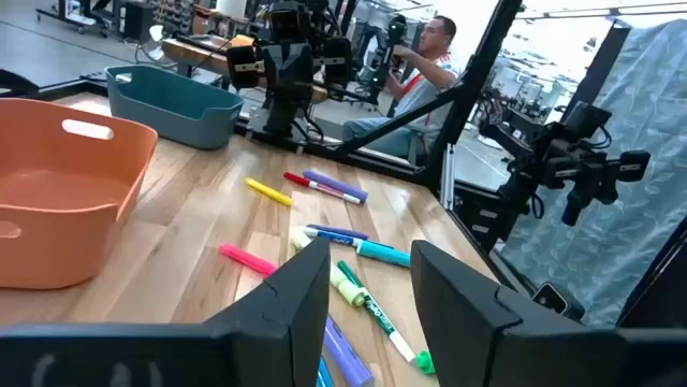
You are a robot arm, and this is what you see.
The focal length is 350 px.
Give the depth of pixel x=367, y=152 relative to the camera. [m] Roughly 0.832 metres
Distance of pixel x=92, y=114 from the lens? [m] Roughly 0.382 metres
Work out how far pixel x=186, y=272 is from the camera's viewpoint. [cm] Roughly 32.9 centimetres
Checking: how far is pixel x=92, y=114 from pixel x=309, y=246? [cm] Roughly 40.7 centimetres
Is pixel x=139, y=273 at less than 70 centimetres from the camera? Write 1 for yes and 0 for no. 1
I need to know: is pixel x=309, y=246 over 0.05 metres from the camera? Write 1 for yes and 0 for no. 1
